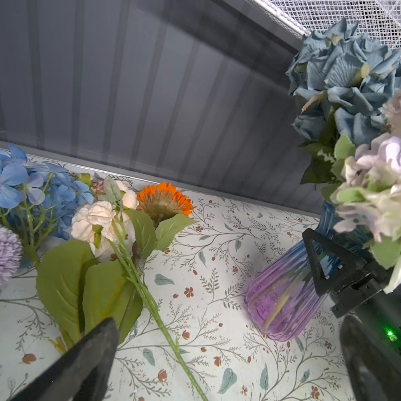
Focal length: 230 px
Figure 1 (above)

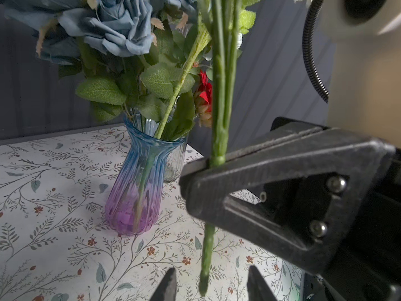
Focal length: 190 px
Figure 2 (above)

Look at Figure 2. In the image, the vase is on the left.
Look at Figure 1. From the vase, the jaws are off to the left as seen in the photo.
